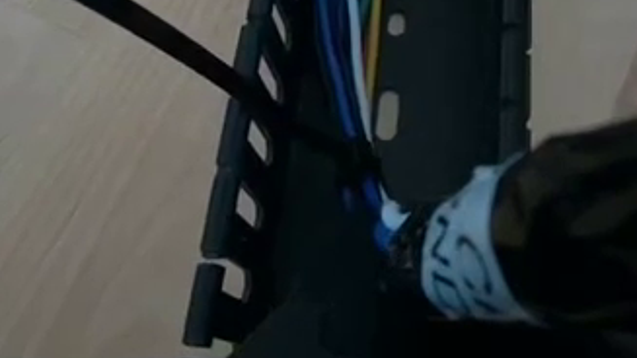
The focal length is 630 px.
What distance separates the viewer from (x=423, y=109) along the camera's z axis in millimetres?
147

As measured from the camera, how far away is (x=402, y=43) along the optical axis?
0.15 metres

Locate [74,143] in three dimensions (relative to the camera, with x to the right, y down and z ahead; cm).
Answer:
(-6.2, -0.9, 16.1)

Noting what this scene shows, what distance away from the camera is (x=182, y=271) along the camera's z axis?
0.15 m

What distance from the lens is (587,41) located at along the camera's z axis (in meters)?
0.15

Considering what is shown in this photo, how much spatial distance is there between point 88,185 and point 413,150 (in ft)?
0.26

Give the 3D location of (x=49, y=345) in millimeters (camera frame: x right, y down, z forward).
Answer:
(-60, 37, 147)

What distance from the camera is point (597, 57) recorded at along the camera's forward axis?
0.15 meters

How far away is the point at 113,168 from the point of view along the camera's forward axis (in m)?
0.16

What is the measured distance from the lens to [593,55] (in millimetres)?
147

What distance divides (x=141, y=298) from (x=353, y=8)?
8.4 cm

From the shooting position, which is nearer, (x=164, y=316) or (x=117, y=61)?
(x=164, y=316)

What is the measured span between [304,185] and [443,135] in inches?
1.33

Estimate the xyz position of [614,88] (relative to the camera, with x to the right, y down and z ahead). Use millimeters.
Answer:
(69, -21, 143)

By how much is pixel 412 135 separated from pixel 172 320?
0.223 ft

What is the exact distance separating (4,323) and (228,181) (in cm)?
6.9

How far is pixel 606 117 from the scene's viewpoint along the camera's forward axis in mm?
142

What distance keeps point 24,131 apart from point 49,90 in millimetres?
12

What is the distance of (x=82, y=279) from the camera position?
150 millimetres

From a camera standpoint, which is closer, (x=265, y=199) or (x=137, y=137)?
(x=265, y=199)
